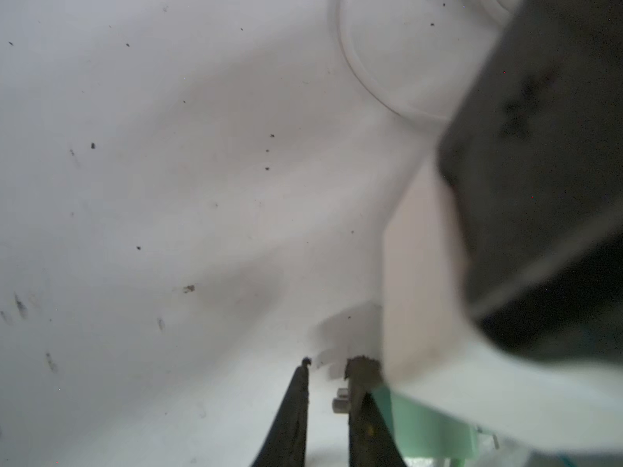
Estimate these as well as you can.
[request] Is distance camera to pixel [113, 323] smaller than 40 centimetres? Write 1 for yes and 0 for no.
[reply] 1
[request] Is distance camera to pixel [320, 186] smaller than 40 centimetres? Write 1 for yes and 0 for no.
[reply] 1
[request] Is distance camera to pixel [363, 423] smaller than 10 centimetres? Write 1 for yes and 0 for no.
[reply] 1
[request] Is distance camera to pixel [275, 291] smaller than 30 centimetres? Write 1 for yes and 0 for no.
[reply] 1
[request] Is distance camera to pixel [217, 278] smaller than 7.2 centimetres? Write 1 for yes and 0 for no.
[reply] 0
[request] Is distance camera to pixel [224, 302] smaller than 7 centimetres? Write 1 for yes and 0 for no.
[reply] 0
